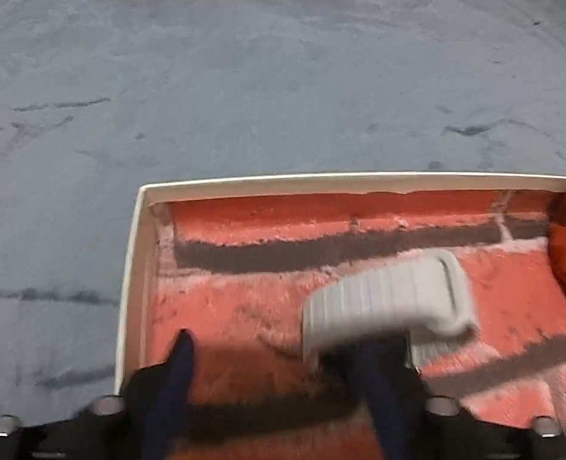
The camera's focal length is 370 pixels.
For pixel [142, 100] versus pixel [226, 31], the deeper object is pixel [226, 31].
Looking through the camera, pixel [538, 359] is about 6 in away.
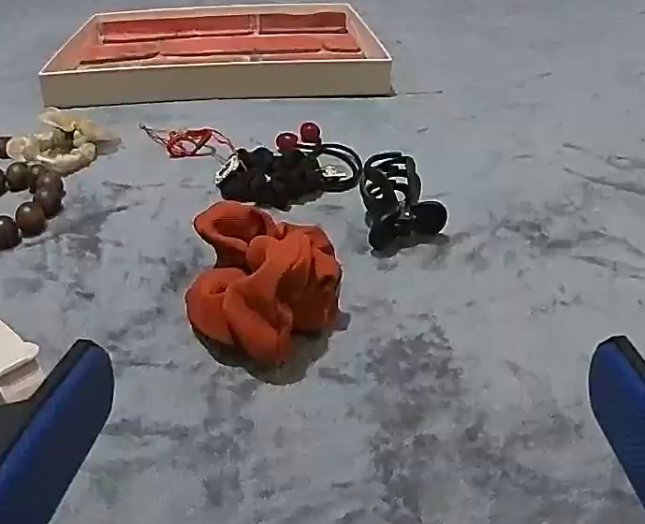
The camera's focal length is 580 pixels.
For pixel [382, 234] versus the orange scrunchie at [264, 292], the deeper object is pixel [382, 234].
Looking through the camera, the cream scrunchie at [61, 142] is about 16 in away.
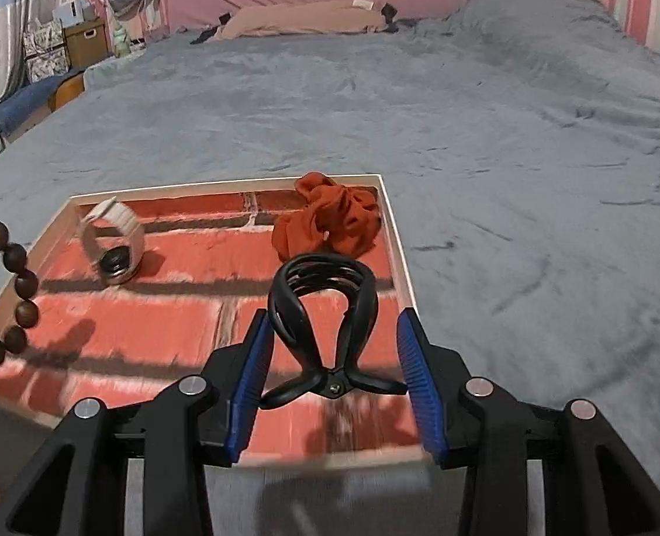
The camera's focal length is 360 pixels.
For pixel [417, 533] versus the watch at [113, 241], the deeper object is the watch at [113, 241].
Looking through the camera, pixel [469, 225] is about 12 in away.
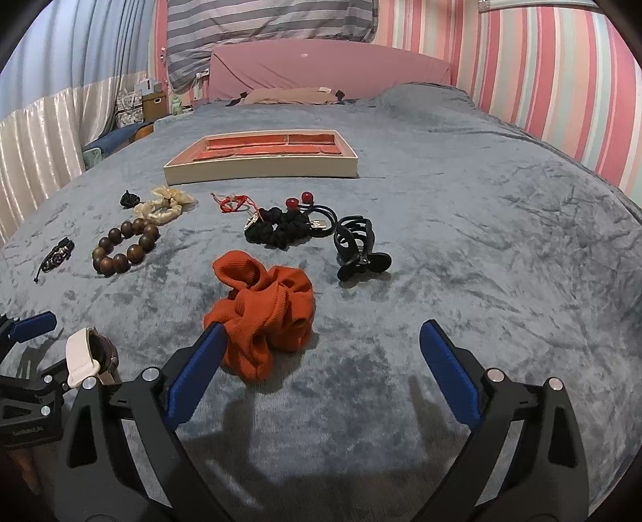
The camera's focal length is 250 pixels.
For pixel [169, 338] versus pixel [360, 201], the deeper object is pixel [360, 201].
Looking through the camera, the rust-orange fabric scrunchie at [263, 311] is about 5 in away.
